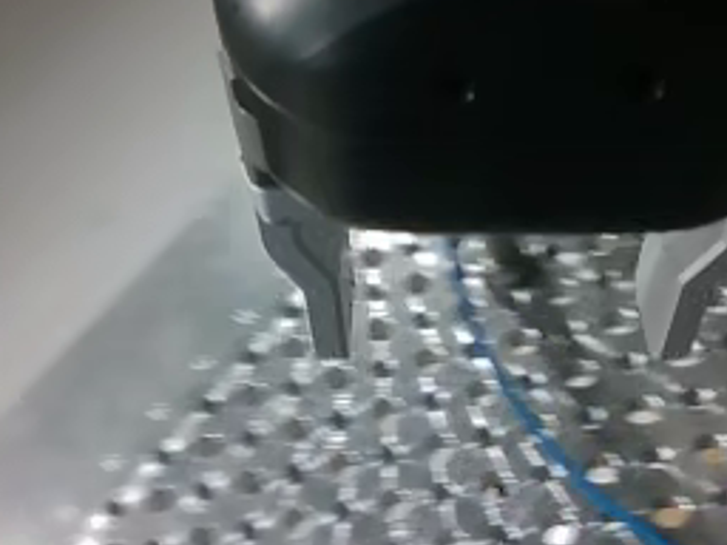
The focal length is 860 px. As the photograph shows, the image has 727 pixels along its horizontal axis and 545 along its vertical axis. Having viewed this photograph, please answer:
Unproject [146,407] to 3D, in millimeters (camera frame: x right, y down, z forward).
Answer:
(-68, 42, 276)

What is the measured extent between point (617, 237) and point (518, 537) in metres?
0.095

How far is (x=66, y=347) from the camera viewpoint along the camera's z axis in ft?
1.001

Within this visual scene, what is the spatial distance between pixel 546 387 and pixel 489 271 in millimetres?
44

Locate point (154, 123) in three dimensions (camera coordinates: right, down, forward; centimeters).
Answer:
(-8.3, -5.9, 35.7)

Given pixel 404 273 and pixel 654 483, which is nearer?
pixel 654 483

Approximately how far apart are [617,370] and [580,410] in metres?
0.015

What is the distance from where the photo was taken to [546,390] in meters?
0.235

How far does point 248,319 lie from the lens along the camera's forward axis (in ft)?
0.926

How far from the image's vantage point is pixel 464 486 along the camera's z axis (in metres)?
0.227

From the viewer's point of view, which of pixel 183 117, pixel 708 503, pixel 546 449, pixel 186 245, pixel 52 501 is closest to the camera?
pixel 708 503

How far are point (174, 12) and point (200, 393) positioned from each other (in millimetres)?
199

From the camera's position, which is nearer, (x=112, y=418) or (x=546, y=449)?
(x=546, y=449)

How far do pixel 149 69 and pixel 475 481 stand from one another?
239 millimetres

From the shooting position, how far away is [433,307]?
26.2 cm

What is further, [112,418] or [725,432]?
[112,418]

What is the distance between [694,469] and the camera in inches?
8.24

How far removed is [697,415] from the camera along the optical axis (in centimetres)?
21.6

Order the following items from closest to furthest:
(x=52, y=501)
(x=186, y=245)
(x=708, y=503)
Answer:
(x=708, y=503), (x=52, y=501), (x=186, y=245)

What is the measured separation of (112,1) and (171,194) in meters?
0.136

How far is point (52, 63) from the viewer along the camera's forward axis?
402 millimetres

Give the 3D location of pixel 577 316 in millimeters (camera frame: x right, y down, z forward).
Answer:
(62, 13, 244)

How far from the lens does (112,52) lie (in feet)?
1.292
